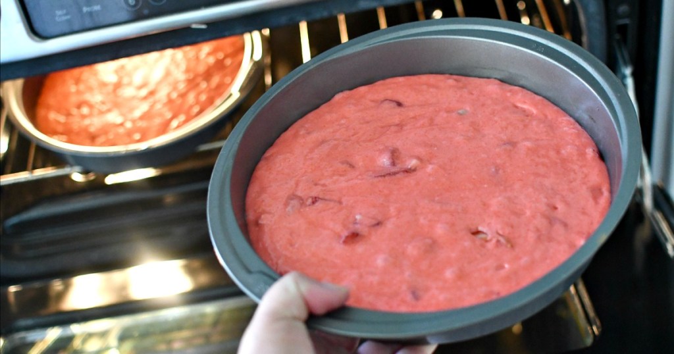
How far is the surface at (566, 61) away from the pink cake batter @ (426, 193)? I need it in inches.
Best guess: 4.6 inches.
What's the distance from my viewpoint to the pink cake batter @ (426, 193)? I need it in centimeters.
About 61.3 centimeters.
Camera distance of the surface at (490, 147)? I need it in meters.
It's about 0.633 meters away.
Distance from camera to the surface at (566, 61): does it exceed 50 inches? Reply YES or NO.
NO
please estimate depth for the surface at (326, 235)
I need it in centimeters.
Close to 60.4 centimeters.
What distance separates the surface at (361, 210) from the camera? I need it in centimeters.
61.2 centimeters or so.
